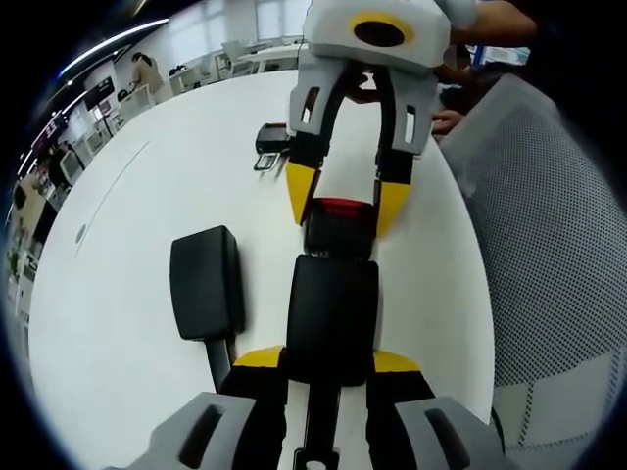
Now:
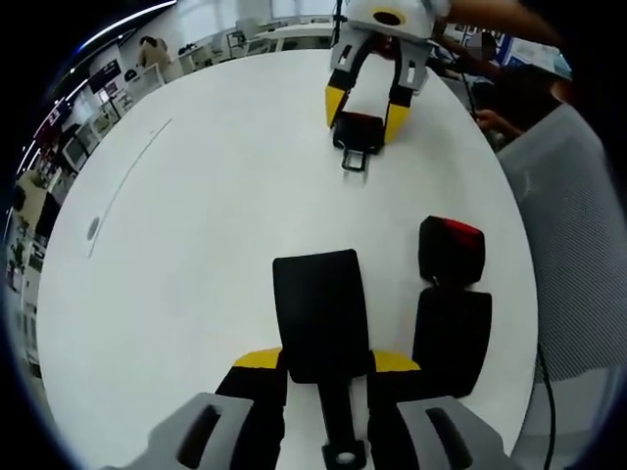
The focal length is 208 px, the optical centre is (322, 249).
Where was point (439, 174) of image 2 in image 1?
[356, 166]
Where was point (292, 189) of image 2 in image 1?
[218, 191]
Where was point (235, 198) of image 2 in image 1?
[179, 201]
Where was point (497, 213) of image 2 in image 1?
[426, 196]
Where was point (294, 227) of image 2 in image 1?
[212, 220]
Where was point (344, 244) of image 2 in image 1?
[246, 230]
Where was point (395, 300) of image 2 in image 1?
[284, 276]
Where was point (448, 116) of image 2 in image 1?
hidden
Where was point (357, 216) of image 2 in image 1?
[262, 207]
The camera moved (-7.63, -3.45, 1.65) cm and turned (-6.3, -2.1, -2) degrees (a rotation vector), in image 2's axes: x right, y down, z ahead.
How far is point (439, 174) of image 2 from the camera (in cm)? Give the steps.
Match in image 1: (356, 166)
Lens distortion: too large to triangulate
Depth ~ 18.8 cm
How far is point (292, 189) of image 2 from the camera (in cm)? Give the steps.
Match in image 1: (218, 191)
Lens distortion: too large to triangulate
Depth ~ 17.8 cm
